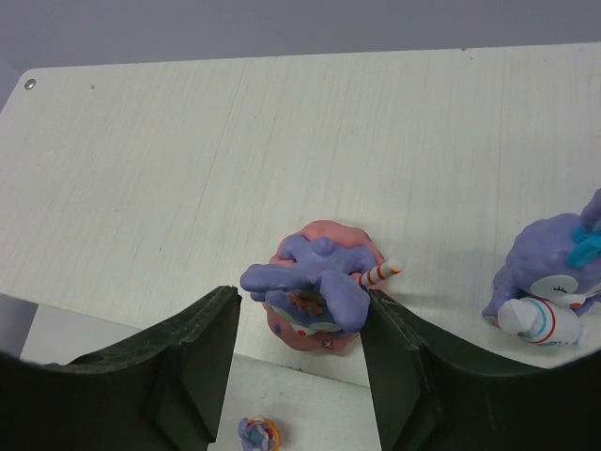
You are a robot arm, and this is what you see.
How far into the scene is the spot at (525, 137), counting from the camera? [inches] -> 7.5 inches
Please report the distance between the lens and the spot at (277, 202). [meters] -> 0.216 meters
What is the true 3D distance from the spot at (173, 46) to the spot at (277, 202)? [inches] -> 17.9 inches
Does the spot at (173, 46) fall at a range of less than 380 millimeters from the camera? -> No
